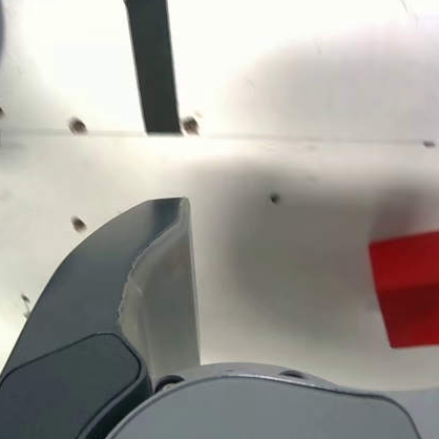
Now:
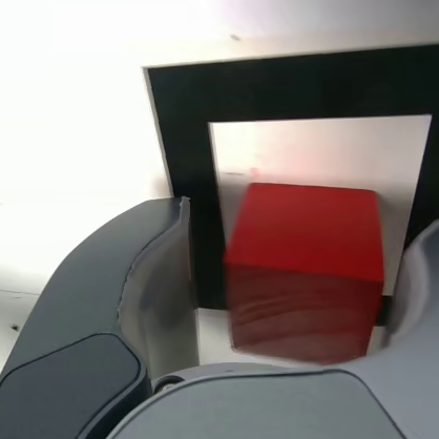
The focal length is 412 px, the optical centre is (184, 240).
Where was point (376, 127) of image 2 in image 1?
out of view
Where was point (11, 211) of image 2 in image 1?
[393, 7]
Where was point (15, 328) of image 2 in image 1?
[274, 199]
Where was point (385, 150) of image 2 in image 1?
out of view
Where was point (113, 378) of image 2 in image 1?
on the gripper
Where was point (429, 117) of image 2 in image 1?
out of view
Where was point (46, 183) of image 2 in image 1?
out of view
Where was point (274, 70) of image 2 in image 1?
out of view
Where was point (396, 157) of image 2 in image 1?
out of view
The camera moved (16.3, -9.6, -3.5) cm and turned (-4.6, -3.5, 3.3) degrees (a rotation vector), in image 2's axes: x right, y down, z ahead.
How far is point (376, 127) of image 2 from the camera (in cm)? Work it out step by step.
Same point in image 1: out of view, so can't triangulate
Depth by eye: about 11.5 cm
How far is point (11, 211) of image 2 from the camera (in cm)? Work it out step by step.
Same point in image 1: (393, 7)
Lens distortion: small
With the camera's turn undone = (393, 7) rotated by (4.6, 3.5, -3.3) degrees = (422, -62)
Shift in x = 422 - 11 = 411 px
Pixels from centre = 422 - 184 = 238 px
Depth = (focal length * move right - pixels from centre * move ahead) / shift = (412 * 16.3 - 238 * (-3.5)) / 411 = (6715.6 - (-833)) / 411 = 7548.6 / 411 = 18.4 cm
